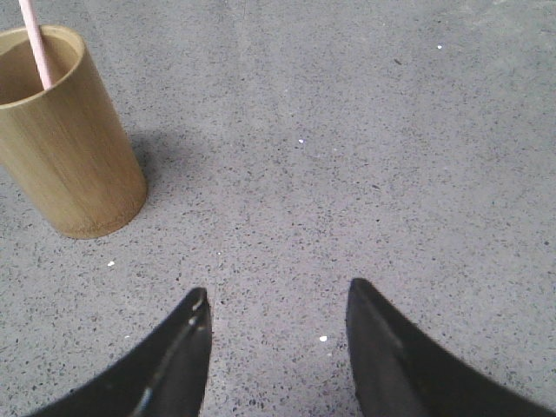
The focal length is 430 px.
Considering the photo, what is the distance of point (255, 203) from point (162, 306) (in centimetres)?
10.5

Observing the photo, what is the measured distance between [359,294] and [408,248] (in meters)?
0.220

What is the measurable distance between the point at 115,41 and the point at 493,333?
0.475 meters

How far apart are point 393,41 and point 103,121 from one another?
0.336m

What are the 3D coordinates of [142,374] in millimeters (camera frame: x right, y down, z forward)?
(-23, 30, 73)

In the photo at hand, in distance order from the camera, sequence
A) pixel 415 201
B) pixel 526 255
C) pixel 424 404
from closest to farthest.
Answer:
1. pixel 424 404
2. pixel 526 255
3. pixel 415 201

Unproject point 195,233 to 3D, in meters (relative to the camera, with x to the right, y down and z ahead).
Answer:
(-0.061, 0.026, 0.325)

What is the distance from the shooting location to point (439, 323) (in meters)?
0.274

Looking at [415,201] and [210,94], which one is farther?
[210,94]

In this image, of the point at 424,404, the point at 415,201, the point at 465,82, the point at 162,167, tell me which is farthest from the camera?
the point at 465,82

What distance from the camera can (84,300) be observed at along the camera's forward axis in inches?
11.62

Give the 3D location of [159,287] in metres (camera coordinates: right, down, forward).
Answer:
(-0.081, 0.062, 0.298)

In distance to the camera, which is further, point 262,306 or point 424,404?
point 262,306

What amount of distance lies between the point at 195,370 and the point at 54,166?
212 mm

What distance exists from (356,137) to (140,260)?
21.0 centimetres

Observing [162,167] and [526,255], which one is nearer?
[526,255]

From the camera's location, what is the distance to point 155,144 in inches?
15.28

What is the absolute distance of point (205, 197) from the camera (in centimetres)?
34.6

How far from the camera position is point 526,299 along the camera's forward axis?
0.924ft

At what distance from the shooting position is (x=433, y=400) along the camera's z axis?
2.45 inches

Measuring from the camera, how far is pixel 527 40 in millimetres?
463

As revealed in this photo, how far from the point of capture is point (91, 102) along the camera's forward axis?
0.845 ft

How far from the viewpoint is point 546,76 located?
0.423 metres
